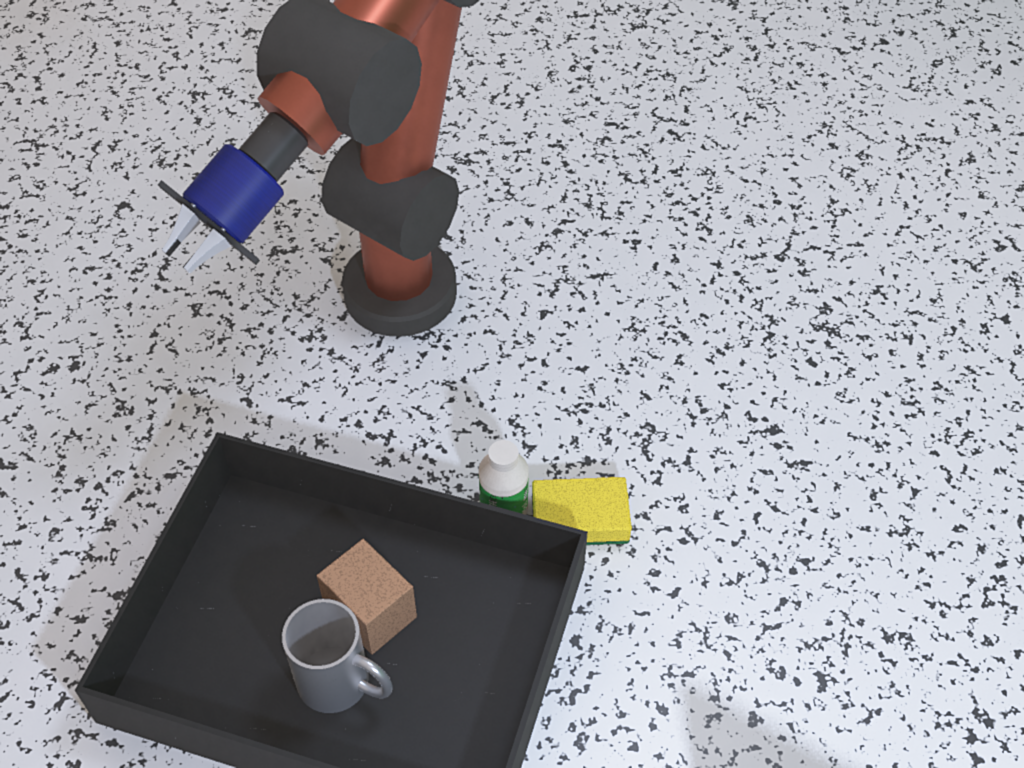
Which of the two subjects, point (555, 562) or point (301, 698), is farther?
point (555, 562)

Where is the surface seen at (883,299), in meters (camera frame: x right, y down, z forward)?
(0.446, -0.102, 1.555)

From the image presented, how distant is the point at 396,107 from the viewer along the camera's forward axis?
1202mm

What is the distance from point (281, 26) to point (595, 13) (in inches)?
32.47

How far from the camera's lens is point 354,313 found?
1.516m

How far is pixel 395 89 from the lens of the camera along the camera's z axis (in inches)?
46.70

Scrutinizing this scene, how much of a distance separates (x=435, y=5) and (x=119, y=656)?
2.269ft

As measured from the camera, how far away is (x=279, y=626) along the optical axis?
1.291 meters

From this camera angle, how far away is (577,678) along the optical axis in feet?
4.135

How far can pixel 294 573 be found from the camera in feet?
4.353

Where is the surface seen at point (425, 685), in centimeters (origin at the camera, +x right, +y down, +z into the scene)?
(-8.4, 29.2, 125.3)

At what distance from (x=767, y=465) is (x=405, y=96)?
55.8cm

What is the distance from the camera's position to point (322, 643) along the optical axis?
1.263 metres

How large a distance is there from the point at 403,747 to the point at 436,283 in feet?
1.817

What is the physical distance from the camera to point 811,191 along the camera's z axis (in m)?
1.666

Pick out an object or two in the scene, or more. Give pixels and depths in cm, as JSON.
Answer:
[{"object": "box", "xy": [370, 593], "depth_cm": 124.0}, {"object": "bottle", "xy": [504, 478], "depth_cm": 130.0}]

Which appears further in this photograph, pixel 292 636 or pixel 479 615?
pixel 479 615

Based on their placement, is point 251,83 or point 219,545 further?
point 251,83
